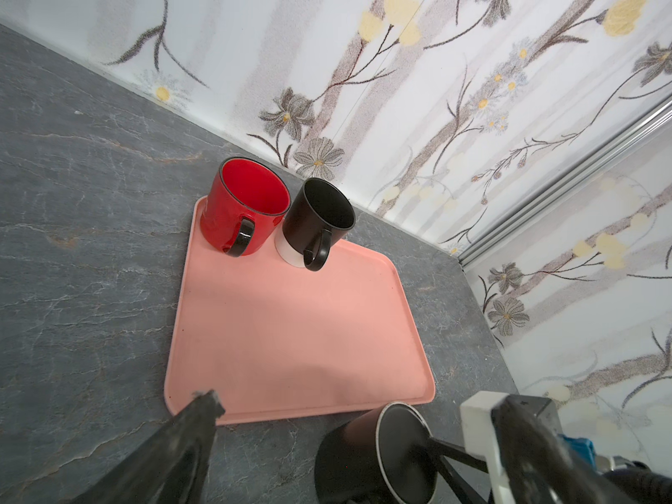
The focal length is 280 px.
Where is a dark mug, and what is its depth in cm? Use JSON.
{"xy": [373, 464], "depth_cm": 23.5}
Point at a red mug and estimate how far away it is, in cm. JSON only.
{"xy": [244, 207], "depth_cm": 30.3}
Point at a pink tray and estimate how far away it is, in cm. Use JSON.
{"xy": [300, 342], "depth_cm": 35.6}
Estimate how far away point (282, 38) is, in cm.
45.0
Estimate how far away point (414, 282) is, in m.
0.636
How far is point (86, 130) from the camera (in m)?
0.335
